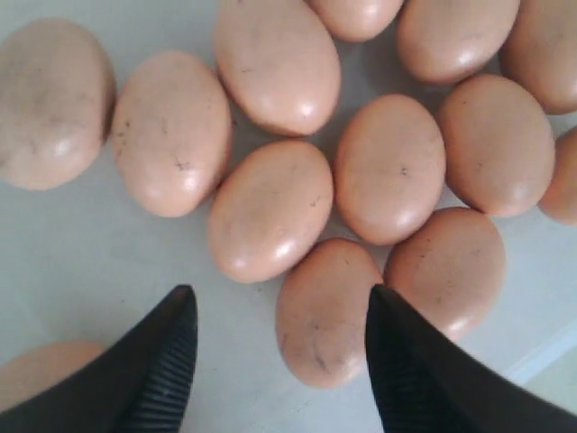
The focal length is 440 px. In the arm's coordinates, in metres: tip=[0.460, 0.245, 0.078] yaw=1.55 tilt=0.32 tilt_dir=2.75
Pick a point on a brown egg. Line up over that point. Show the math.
Brown egg: pixel (57, 77)
Where the gripper would land: (270, 280)
Offset right in the picture ≈ -0.067 m
Offset up in the picture ≈ 0.066 m
Picture right, in the arm's axes = (cos(yaw), sin(yaw)) = (cos(1.55), sin(1.55)) = (0.021, 1.000)
Picture up, in the arm's axes = (-sin(yaw), cos(yaw)) = (-1.000, 0.021)
Move = offset right × picture right + offset up × picture up = -0.067 × (0.021, 1.000) + 0.066 × (-1.000, 0.021) = (-0.067, -0.066) m
Goal = tip + move = (0.460, 0.245) + (-0.067, -0.066) = (0.393, 0.179) m
Distance to move = √((-0.067)² + (-0.066)²) = 0.094 m
Already lined up (within 0.02 m)? 0.094 ≥ 0.02, so no
